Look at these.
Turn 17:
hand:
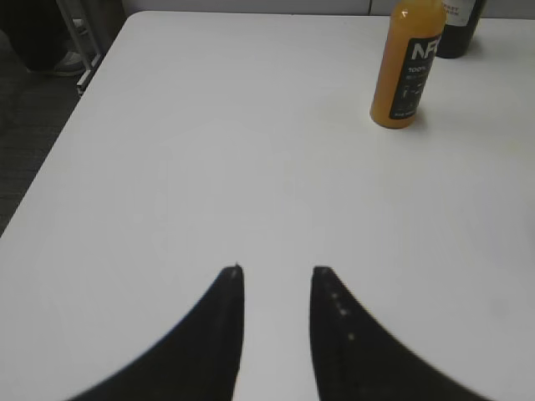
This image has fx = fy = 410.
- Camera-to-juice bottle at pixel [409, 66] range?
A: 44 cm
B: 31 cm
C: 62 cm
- A
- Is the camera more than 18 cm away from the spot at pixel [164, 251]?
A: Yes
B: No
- A
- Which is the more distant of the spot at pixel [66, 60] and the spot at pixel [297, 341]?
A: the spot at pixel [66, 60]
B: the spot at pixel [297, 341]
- A
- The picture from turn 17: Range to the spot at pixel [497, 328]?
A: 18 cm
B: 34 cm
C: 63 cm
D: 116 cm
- B
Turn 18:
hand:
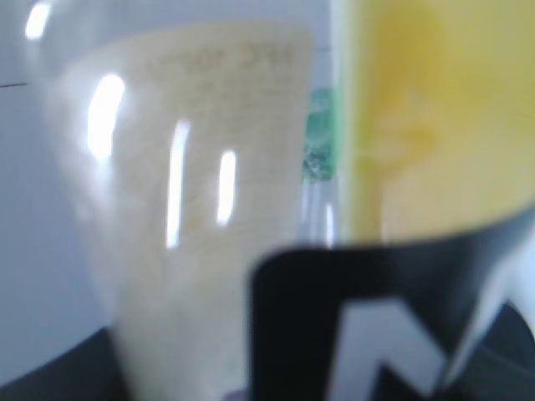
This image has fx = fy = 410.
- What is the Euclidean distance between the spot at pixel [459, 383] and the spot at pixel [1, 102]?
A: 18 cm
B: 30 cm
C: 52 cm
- B
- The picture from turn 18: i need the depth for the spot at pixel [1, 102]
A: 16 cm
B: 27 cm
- B
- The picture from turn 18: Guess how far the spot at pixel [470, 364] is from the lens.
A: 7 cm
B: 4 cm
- A
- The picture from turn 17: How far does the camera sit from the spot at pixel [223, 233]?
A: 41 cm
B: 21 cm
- A
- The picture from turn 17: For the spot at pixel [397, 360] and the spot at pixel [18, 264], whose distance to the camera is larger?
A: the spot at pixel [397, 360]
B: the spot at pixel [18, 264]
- B
